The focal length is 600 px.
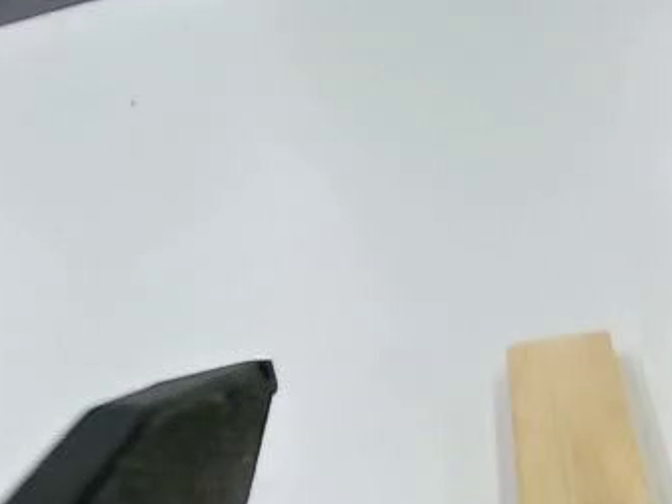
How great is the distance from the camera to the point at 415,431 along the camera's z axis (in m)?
0.15

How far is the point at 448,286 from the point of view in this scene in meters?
0.19

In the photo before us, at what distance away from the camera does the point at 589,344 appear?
0.15 meters

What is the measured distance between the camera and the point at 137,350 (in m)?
0.22

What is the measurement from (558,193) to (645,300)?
0.06m

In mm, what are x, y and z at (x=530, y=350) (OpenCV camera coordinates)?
(52, 26, 153)

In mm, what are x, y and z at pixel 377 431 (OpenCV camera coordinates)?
(11, 48, 158)

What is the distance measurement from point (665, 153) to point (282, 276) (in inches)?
5.57

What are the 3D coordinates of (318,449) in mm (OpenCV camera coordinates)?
(-5, 54, 161)

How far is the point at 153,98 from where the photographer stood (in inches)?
14.49

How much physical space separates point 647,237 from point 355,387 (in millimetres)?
101

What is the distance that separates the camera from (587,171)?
20.8 cm

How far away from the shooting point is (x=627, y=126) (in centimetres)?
21.9

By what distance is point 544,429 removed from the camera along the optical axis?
0.13 meters

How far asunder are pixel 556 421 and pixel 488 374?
0.094 ft

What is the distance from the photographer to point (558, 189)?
0.675 ft

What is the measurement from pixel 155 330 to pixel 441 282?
10.3cm

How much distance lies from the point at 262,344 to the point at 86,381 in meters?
0.06
